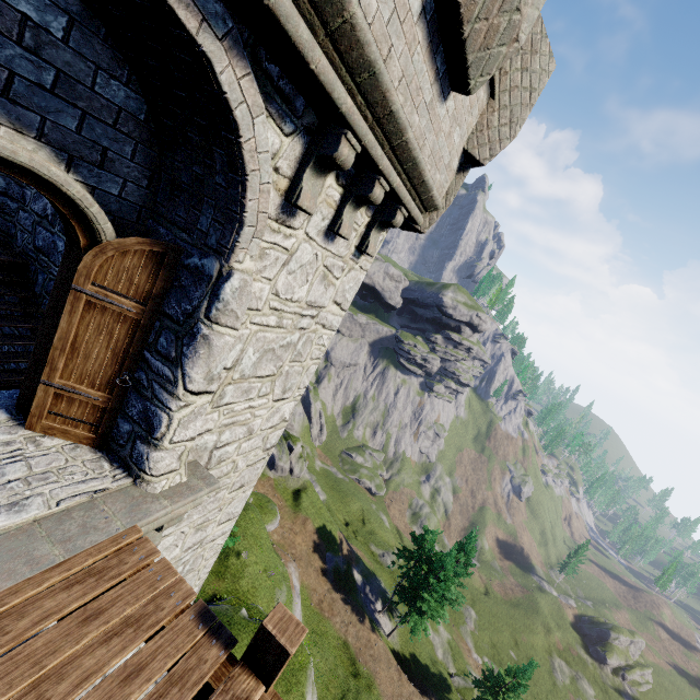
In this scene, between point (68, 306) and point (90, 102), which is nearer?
point (90, 102)

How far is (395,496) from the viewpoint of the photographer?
73.6m

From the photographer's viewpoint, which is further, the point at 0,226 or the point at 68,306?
the point at 0,226

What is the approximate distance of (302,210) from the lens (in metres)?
3.73

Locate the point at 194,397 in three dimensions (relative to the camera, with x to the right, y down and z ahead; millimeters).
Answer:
(-1705, 520, 3828)

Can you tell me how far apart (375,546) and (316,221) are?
197 ft

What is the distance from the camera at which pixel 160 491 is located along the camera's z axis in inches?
162

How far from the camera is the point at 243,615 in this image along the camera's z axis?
19.3 meters

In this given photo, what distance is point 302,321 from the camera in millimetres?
5309

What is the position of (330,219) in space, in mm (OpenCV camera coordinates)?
(-247, -1686, 4516)

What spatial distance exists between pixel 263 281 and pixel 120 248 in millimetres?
1424

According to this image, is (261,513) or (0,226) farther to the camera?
(261,513)

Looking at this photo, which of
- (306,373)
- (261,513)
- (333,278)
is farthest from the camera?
(261,513)

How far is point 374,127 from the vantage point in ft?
11.9

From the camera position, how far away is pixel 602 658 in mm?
61844

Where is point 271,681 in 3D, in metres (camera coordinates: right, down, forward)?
(-0.65, 2.74, 2.89)

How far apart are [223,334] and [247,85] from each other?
2.17m

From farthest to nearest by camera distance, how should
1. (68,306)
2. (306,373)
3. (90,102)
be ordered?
(306,373)
(68,306)
(90,102)

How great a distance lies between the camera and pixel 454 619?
53938 mm

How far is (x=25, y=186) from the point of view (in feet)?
25.2

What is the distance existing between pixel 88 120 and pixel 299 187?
185cm

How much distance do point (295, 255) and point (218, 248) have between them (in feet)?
3.49

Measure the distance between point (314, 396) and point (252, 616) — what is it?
49.5m
